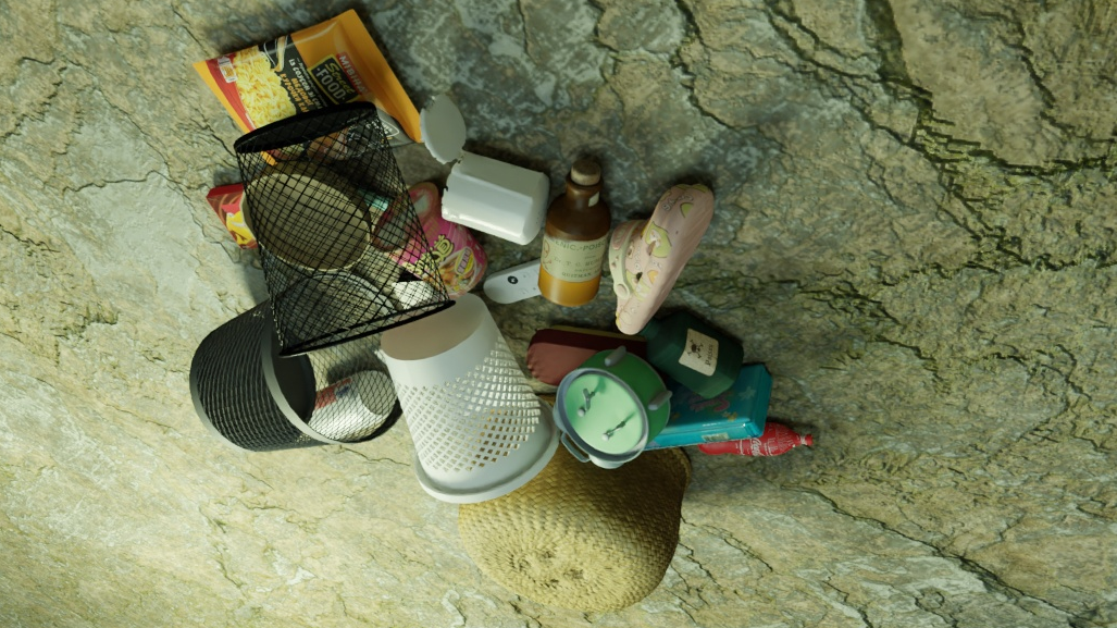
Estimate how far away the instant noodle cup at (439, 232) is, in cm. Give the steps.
Edge pixels: (409, 190), (478, 284)
True size ≈ 13.2 cm
Size in pixels = √((478 − 409)² + (284 − 190)²) = 117 px
Focal length ≈ 1000 px
Distance = focal length × true size / size in pixels = 1000 × 13.2 / 117 = 112.8 cm
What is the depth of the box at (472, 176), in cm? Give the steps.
Edge pixels: (419, 119), (544, 220)
True size ≈ 16.4 cm
Size in pixels = √((544 − 419)² + (220 − 119)²) = 161 px
Distance = focal length × true size / size in pixels = 1000 × 16.4 / 161 = 101.9 cm
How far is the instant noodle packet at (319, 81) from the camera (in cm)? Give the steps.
Edge pixels: (196, 71), (393, 72)
True size ≈ 20.7 cm
Size in pixels = √((393 − 196)² + (72 − 71)²) = 197 px
Distance = focal length × true size / size in pixels = 1000 × 20.7 / 197 = 105.1 cm
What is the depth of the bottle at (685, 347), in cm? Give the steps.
Edge pixels: (647, 323), (737, 378)
True size ≈ 12.1 cm
Size in pixels = √((737 − 647)² + (378 − 323)²) = 105 px
Distance = focal length × true size / size in pixels = 1000 × 12.1 / 105 = 115.2 cm
